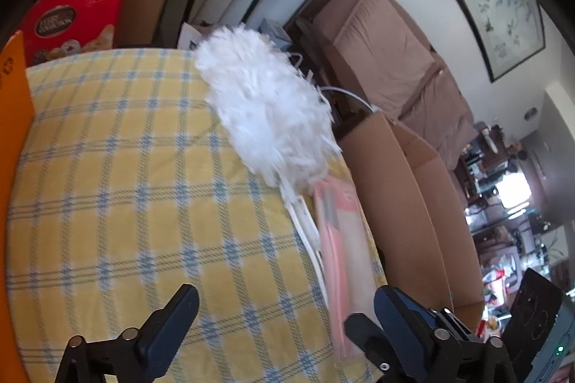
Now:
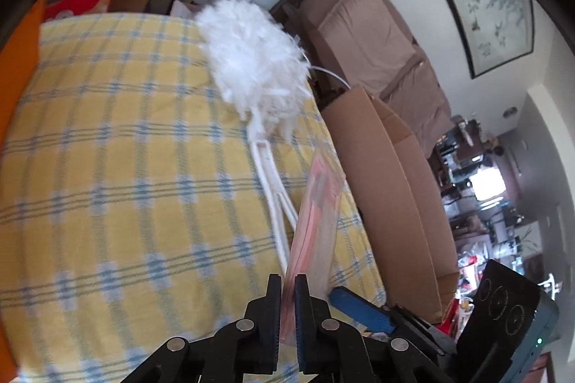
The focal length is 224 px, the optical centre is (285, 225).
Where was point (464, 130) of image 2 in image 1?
[488, 137]
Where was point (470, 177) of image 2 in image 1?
[496, 184]
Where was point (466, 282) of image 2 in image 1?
[494, 297]
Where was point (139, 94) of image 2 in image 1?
[136, 151]
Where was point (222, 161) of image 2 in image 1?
[228, 224]
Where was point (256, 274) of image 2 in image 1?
[265, 342]
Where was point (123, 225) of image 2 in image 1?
[130, 300]
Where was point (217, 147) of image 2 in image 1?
[223, 209]
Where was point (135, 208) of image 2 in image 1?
[140, 283]
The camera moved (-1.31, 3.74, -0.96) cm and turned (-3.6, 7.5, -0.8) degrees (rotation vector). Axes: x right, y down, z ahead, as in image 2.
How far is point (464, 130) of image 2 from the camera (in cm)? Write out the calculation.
In image 1: (488, 137)
Lens distortion: too large to triangulate
Depth by eye ≈ 188.4 cm
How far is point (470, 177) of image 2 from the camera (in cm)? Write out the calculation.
In image 1: (496, 184)
Lens distortion: too large to triangulate
Depth by eye ≈ 256.2 cm
